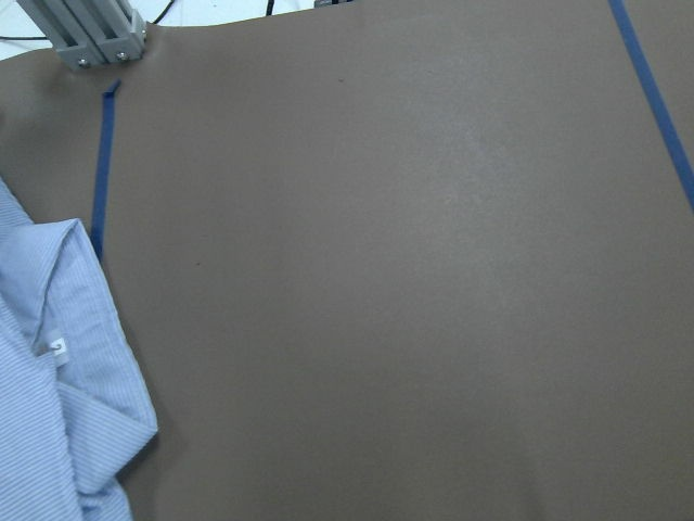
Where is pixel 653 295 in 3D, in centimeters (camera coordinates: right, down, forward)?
(18.1, 2.2, 29.7)

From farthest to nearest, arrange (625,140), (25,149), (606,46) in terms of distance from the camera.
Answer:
(25,149) → (606,46) → (625,140)

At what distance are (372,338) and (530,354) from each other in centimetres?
9.3

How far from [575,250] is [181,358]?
0.838ft

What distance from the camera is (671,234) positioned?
309 mm

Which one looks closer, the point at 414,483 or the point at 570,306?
the point at 414,483

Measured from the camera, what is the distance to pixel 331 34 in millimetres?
402

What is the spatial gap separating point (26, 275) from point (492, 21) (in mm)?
389

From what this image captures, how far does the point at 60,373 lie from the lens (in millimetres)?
319

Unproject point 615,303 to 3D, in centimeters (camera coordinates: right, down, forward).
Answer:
(15.9, 2.6, 29.8)

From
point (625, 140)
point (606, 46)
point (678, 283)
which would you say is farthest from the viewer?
point (606, 46)

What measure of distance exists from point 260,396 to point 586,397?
18.7cm

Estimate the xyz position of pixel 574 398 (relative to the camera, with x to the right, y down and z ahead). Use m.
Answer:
(0.126, 0.078, 0.280)

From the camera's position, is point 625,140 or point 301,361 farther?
point 625,140

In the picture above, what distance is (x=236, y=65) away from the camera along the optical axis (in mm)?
400

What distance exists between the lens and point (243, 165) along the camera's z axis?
0.364m

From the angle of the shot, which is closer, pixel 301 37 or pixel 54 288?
pixel 54 288

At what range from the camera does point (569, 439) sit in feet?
0.896

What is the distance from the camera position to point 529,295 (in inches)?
12.01

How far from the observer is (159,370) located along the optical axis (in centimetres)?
31.4

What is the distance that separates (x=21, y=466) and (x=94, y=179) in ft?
0.650

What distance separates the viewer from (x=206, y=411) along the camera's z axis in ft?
0.987

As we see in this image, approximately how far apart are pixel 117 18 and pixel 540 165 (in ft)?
1.066
